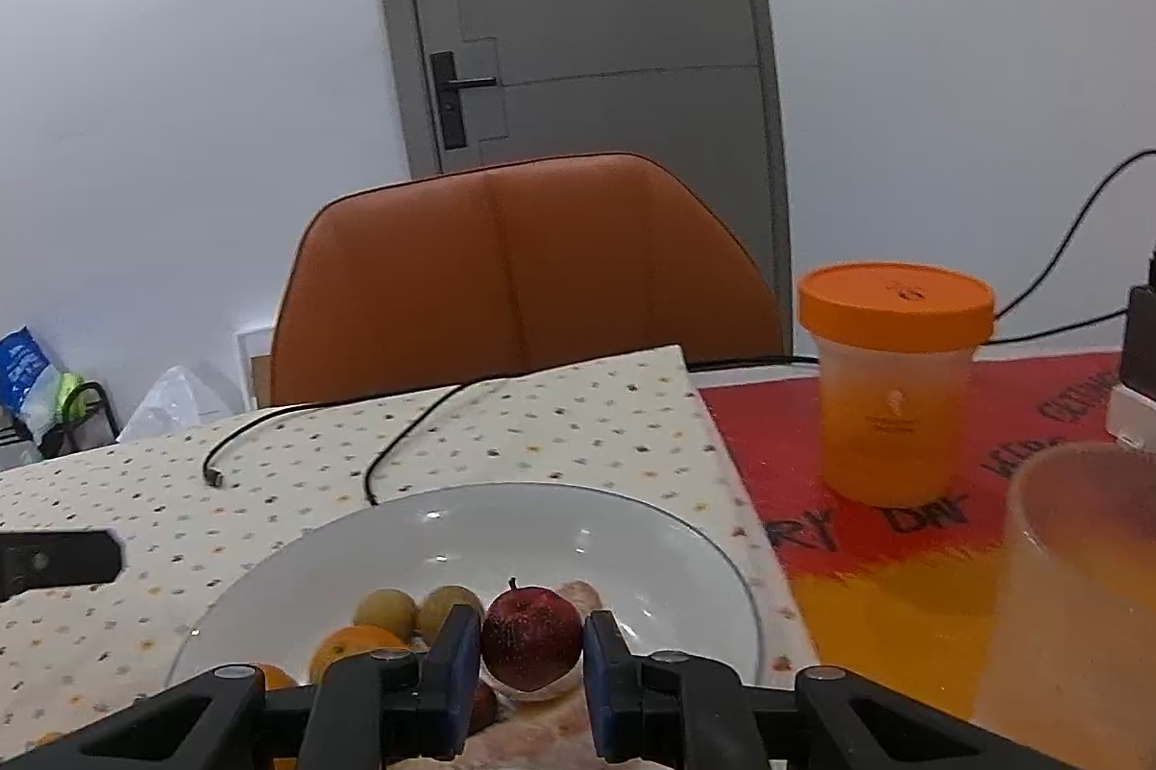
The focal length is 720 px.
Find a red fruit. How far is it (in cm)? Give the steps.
Pixel: (528, 638)
Edge pixels: (515, 688), (548, 590)
Span in pixels = √((548 − 515)² + (688 − 590)²) = 103 px
Physical span ≈ 1.9 cm
Distance from the camera = focal length × physical span / span in pixels = 720 × 1.9 / 103 = 13.3 cm
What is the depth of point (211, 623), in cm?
24.8
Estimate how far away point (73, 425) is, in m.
1.596
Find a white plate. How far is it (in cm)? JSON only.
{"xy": [673, 590], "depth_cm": 25.1}
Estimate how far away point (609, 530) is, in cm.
28.5
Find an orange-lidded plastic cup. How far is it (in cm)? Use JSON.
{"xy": [897, 330], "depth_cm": 27.5}
